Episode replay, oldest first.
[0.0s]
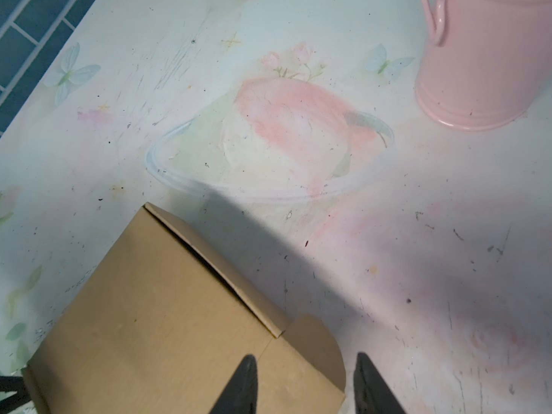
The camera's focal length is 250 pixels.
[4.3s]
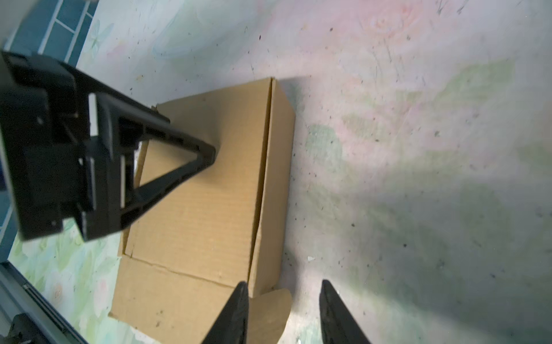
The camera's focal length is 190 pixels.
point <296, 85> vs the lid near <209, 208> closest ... lid near <209, 208>
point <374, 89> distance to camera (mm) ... 176
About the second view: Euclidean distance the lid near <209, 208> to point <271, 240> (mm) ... 54
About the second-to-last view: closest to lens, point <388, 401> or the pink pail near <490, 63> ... point <388, 401>
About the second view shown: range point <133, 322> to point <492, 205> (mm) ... 291
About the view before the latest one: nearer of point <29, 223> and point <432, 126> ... point <432, 126>
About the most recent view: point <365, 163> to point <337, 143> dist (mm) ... 30
